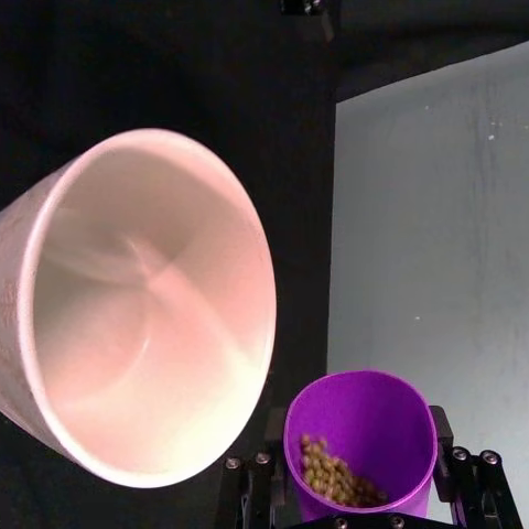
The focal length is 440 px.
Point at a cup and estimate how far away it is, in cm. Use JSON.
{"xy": [125, 289], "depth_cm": 22.8}
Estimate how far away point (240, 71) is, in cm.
36.2
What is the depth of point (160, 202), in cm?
20.6
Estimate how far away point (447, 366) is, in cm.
71.0
